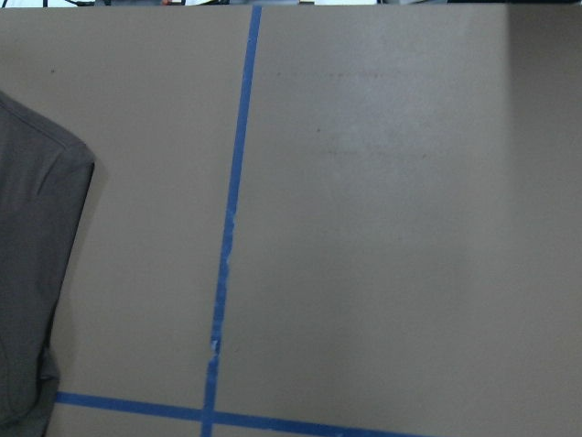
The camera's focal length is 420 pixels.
The distance between the camera and point (x=213, y=270) comes out to 389mm.
Point (x=447, y=38) is at a depth of 407mm.
Looking at point (x=146, y=117) and point (x=388, y=257), the one further back is point (x=146, y=117).
The estimated depth of point (x=297, y=210) from the camera is 391mm.
